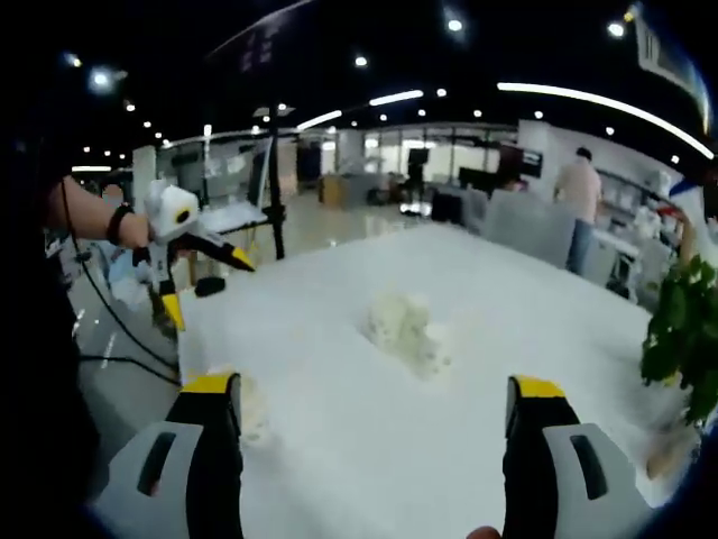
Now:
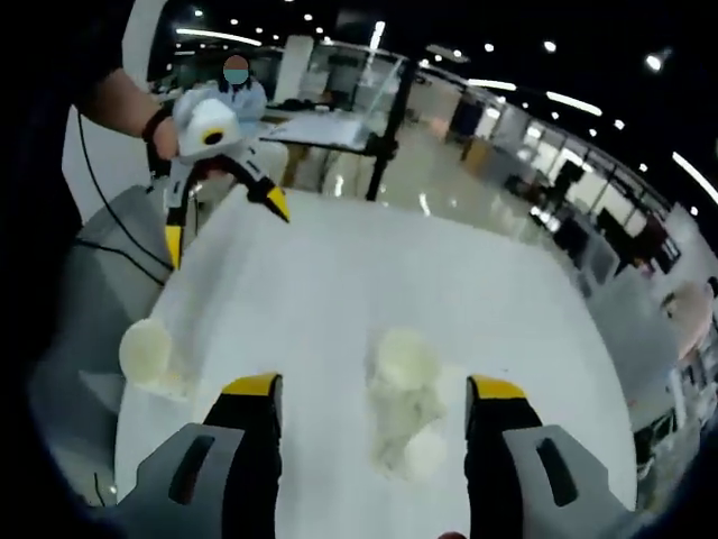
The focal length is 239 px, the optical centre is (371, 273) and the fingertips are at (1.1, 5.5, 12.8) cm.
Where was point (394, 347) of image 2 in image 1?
[381, 301]
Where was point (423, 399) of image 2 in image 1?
[412, 321]
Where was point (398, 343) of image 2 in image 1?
[382, 297]
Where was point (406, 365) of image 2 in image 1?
[392, 306]
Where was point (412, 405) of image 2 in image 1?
[410, 329]
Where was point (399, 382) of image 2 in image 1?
[393, 319]
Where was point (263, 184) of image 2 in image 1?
[226, 248]
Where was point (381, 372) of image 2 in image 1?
[380, 320]
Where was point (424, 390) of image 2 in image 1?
[409, 314]
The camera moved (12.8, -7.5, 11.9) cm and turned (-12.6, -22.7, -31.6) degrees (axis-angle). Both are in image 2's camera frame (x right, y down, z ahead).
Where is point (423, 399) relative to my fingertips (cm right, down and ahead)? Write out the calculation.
Same point in image 1: (412, 321)
Lens distortion: too large to triangulate
Depth by eye: about 23.6 cm
Right of the camera: about 5.8 cm
Down from the camera: about 14.0 cm
From the fingertips = (right, down, depth) - fingertips = (5.8, 14.0, 23.6) - (1.1, 5.5, 12.8) = (4.7, 8.5, 10.8) cm
Between the fingers? no
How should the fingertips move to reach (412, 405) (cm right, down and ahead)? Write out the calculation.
Same point in image 1: (410, 329)
Lens distortion: too large to triangulate
Depth by eye: about 26.1 cm
Right of the camera: about 5.1 cm
Down from the camera: about 16.4 cm
From the fingertips = (right, down, depth) - fingertips = (5.1, 16.4, 26.1) - (1.1, 5.5, 12.8) = (4.0, 10.9, 13.3) cm
Between the fingers? no
